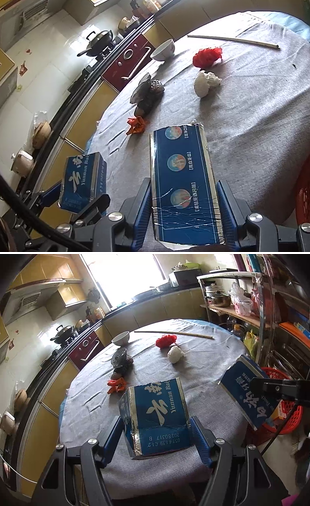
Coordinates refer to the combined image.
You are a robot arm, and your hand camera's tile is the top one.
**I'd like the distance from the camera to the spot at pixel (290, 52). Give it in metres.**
It's about 0.24 m away.

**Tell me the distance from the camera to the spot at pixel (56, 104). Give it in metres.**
About 1.32 m from the camera.

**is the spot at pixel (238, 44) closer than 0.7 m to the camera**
yes

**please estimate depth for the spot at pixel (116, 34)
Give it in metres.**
The spot at pixel (116, 34) sits about 1.91 m away.

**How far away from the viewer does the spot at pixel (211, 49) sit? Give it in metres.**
Depth: 0.39 m.

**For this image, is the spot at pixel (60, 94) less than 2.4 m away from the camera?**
yes

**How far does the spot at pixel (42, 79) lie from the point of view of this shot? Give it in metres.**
1.26 m or so.

